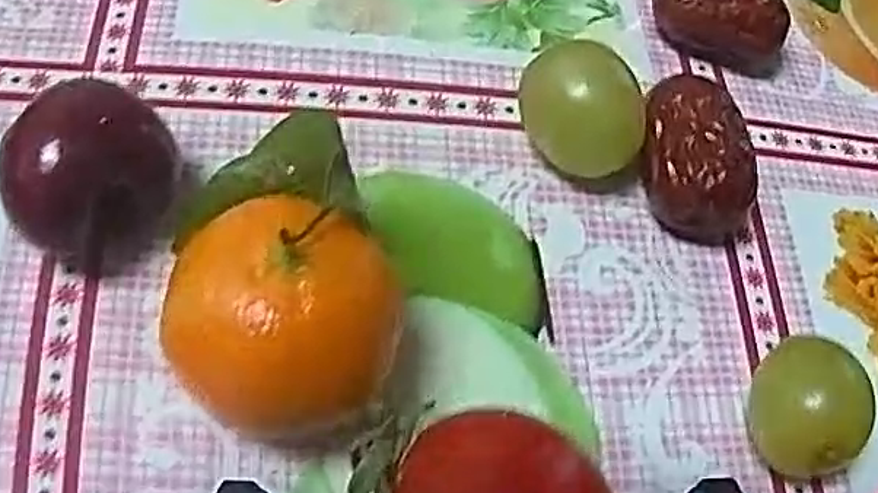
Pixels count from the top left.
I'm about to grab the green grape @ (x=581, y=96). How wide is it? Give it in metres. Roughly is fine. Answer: Somewhere near 0.02 m.
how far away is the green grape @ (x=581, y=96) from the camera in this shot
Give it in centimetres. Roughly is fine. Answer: Somewhere near 16 cm.
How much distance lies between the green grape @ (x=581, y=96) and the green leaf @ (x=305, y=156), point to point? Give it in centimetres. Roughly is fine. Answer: About 6 cm, straight-line.
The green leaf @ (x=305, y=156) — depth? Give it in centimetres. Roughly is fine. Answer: It's 12 cm away.
